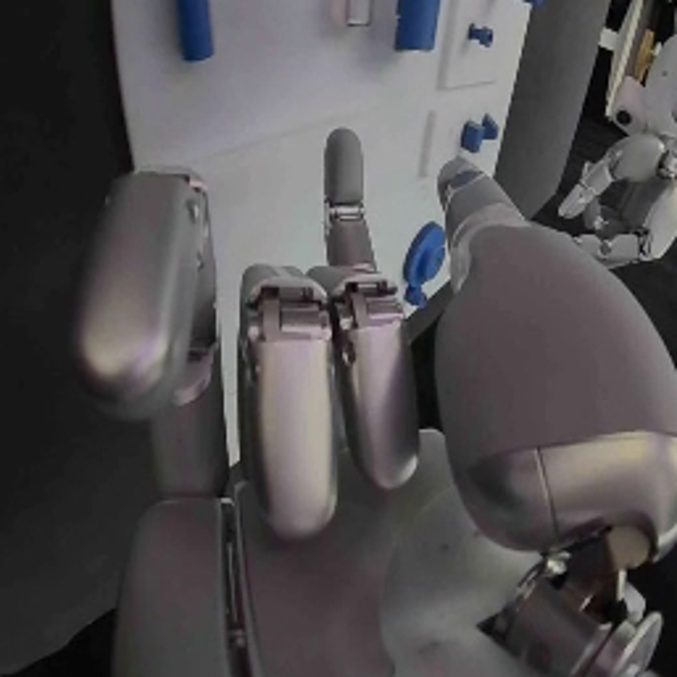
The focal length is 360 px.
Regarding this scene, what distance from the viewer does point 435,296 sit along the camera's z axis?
43.9 centimetres

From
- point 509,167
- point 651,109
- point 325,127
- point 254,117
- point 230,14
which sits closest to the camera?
point 230,14

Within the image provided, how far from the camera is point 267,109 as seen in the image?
0.168 metres

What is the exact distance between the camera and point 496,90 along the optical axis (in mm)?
297

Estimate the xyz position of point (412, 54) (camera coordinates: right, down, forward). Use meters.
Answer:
(0.047, -0.158, 0.206)

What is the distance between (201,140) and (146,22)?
0.053m

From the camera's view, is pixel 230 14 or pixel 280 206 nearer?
pixel 230 14

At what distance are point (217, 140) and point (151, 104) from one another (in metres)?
0.038

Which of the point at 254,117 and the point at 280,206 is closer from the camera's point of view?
the point at 254,117

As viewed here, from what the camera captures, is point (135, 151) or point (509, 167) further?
point (509, 167)

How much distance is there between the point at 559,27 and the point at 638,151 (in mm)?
240

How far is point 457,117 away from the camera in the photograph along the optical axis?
0.275 meters

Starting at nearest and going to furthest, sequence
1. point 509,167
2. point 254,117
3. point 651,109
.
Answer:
point 254,117 < point 651,109 < point 509,167

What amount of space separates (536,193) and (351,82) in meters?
0.542

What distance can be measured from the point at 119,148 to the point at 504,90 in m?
0.361

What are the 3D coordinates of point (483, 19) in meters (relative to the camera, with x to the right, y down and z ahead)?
(0.115, -0.212, 0.222)

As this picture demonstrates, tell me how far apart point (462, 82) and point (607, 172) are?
0.160 meters

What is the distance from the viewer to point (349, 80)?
18.9cm

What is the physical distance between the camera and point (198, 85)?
13.9 cm

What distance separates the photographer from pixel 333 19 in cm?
15.9

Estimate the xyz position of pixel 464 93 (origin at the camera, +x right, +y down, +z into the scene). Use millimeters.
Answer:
(110, -175, 267)

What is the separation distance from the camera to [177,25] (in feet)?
0.385

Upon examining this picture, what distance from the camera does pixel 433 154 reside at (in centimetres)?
27.8
